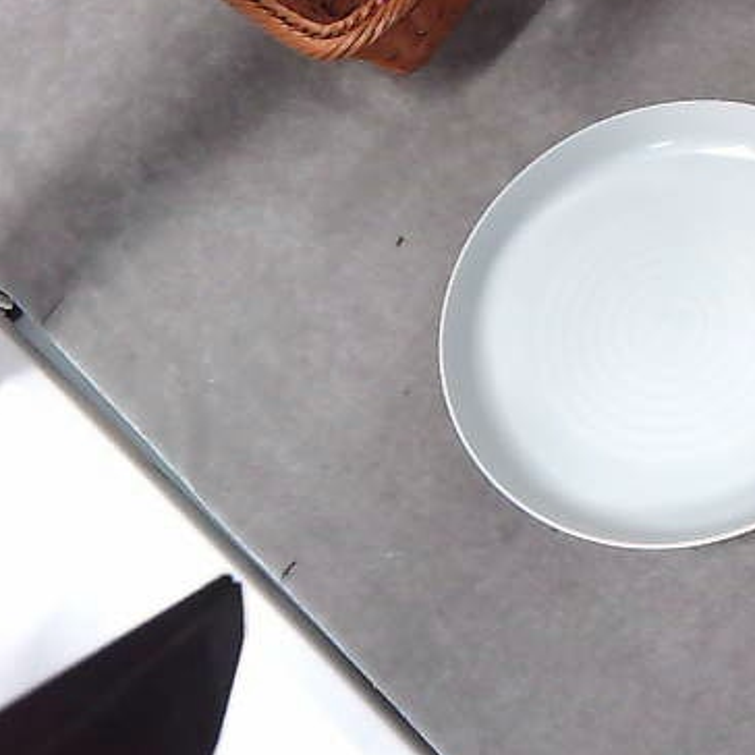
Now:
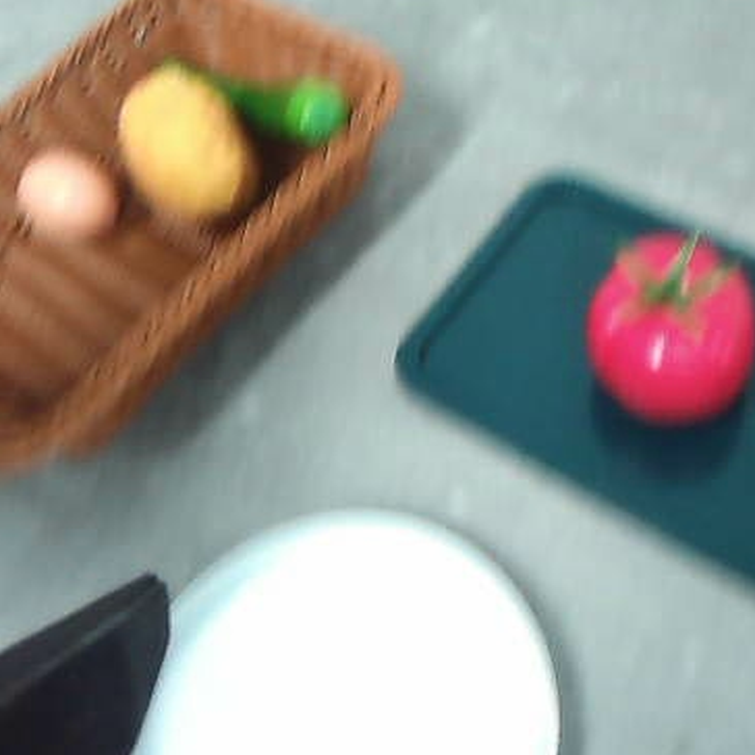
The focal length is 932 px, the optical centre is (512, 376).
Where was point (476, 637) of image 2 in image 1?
out of view
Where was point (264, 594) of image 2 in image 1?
[585, 189]
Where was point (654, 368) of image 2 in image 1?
out of view
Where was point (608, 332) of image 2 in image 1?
out of view
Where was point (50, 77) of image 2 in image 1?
out of view
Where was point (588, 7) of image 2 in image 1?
out of view
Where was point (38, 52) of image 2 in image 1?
out of view
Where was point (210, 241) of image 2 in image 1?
out of view
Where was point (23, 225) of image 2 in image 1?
out of view
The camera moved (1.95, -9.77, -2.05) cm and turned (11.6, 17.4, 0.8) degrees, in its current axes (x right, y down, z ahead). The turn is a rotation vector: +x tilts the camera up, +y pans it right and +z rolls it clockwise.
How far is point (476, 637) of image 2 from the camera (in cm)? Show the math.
Match in image 1: out of view, so can't triangulate
Depth by eye: about 40.9 cm
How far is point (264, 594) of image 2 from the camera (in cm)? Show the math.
Match in image 1: (585, 189)
Lens distortion: small
Corrected for the turn = (585, 189) rotated by (-11.6, -17.4, -0.8) degrees = (297, 381)
Parallax in y = 381 - 594 = -213 px
Pixels from centre = 381 - 376 = 5 px
Depth = (focal length * move down - pixels from centre * move ahead) / parallax = (932 * (-9.77) - 5 * (-2.05)) / (-213) = (-9105.64 - (-10.25)) / (-213) = -9095.39 / (-213) = 42.7 cm
